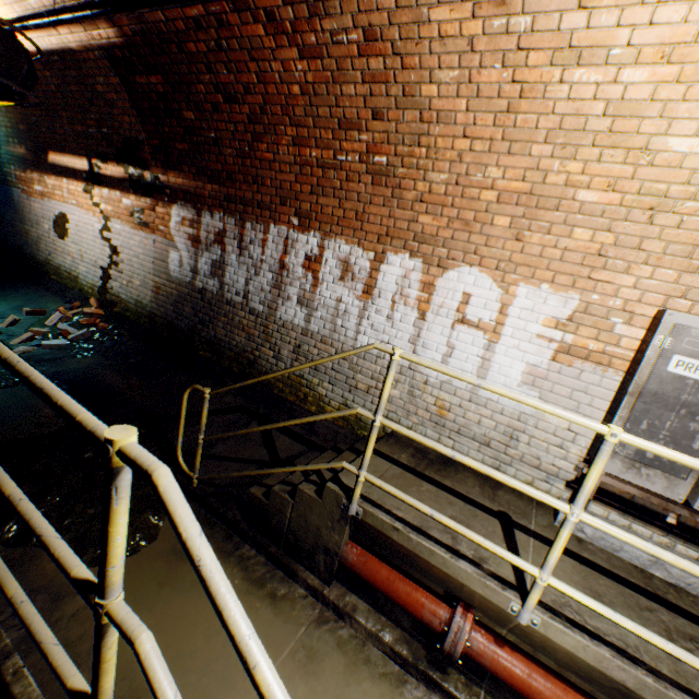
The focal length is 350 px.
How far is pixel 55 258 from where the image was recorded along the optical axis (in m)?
7.53

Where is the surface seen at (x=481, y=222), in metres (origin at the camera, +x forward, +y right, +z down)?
(3.16, 1.19, -1.15)

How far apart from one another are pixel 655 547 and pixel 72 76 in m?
8.25

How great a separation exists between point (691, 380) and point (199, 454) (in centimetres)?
414

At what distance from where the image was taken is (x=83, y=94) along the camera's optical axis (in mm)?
5293

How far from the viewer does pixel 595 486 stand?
9.31 feet

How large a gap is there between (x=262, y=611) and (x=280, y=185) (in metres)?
4.27

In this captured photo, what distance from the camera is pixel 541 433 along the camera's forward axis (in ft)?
10.7

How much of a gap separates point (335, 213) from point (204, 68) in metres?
2.08

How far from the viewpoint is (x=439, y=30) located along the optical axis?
2479 mm

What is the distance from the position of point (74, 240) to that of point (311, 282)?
5906mm

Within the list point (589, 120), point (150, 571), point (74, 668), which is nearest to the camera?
point (74, 668)

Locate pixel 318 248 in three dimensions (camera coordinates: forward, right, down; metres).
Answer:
(4.16, -0.37, -1.20)

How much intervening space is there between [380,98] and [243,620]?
11.9 feet

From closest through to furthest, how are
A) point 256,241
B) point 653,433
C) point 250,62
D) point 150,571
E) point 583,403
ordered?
point 653,433, point 150,571, point 583,403, point 250,62, point 256,241

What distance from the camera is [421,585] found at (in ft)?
8.65

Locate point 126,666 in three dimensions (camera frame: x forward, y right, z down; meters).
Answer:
(2.20, -1.41, 2.00)

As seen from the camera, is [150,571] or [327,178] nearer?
[150,571]

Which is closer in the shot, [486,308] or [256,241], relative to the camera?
[486,308]

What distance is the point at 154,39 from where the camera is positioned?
3.82 metres

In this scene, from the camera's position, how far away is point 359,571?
2.74 m

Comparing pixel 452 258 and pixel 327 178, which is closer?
pixel 452 258

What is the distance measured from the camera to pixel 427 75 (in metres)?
2.74
